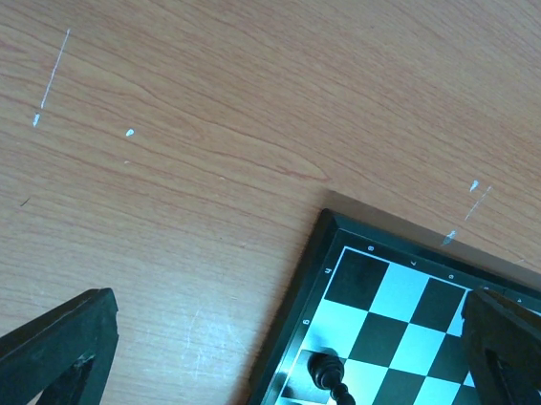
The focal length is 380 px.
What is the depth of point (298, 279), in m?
0.21
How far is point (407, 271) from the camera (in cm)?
22.4
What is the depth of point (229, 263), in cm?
20.8
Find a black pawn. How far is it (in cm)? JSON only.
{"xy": [325, 367], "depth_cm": 21.2}
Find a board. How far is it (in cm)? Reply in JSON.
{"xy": [374, 299], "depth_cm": 22.0}
